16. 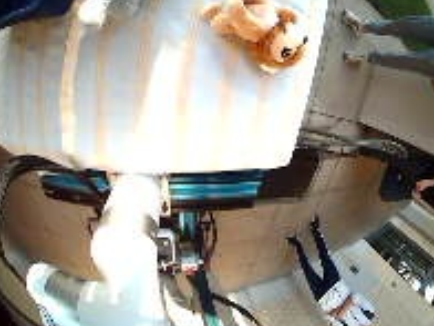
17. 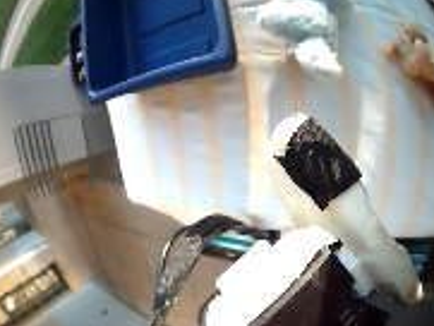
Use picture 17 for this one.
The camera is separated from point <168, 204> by 351 millimetres.
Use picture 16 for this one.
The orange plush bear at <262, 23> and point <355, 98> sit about 1567 millimetres from each other.
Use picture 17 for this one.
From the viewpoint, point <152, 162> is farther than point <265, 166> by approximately 73 millimetres.
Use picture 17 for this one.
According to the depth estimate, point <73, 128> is 1083 millimetres from the camera.
